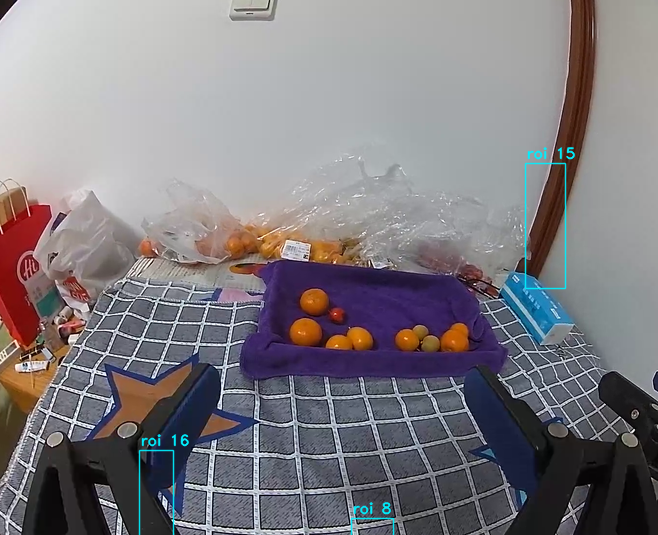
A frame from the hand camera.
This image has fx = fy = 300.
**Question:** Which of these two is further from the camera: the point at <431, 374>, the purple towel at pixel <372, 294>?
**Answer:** purple towel at pixel <372, 294>

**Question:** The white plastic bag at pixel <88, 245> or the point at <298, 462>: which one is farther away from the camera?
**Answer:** white plastic bag at pixel <88, 245>

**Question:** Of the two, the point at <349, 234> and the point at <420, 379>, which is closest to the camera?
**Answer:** point at <420, 379>

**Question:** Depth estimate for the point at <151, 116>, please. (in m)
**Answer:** 0.486

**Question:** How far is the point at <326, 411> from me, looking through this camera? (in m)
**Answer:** 0.299

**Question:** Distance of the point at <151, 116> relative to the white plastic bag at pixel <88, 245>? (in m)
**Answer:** 0.291

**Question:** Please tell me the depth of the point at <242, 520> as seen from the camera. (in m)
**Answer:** 0.177

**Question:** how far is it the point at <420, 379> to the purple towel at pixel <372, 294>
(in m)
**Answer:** 0.184

